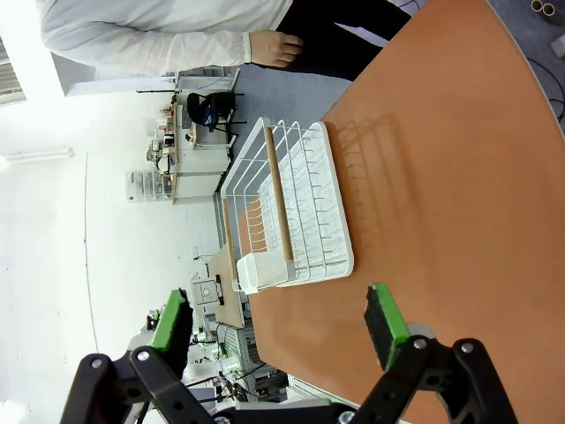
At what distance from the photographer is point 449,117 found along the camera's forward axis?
0.355 meters

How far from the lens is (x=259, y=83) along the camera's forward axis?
11.252ft

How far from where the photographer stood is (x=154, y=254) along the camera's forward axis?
190.78 inches

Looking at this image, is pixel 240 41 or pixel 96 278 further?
pixel 96 278

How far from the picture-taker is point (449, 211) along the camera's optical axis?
37.2 centimetres

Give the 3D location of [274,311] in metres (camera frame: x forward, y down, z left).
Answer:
(1.004, 0.301, 0.030)

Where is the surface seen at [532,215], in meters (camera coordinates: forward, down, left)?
(0.262, -0.002, -0.261)

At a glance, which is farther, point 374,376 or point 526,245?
point 374,376

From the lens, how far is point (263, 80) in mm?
3308

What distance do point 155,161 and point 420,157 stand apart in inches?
200.18

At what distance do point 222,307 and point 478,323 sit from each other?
240.3 cm

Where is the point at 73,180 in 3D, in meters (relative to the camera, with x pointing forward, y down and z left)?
(4.478, -0.617, 3.466)

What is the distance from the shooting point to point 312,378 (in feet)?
2.512

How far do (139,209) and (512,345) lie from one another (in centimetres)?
533.2

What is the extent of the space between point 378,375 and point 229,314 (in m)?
1.959

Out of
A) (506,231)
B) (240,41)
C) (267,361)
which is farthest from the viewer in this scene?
(267,361)

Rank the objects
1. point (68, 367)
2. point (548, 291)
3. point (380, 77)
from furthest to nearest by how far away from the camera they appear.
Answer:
1. point (68, 367)
2. point (380, 77)
3. point (548, 291)

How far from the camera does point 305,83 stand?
241.5 centimetres

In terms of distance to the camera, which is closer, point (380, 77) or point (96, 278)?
point (380, 77)

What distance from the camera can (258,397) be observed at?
77.18 inches

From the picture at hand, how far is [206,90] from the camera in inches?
169.53

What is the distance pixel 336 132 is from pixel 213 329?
8.832 ft

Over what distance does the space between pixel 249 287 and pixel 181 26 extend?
636 mm
